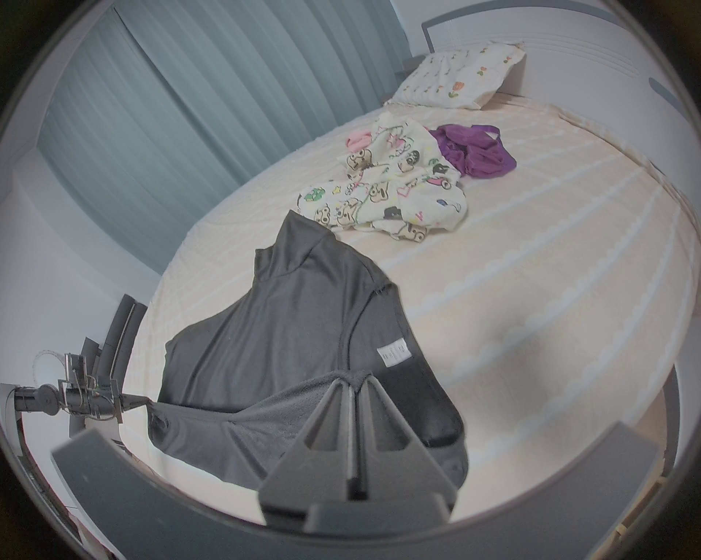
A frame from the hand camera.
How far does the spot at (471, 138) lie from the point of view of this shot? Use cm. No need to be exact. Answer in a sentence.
The depth of the spot at (471, 138) is 25 centimetres.
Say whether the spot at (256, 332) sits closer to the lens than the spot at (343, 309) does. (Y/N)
N
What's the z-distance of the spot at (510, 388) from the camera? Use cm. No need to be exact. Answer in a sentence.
The z-distance from the camera to the spot at (510, 388) is 12 centimetres.
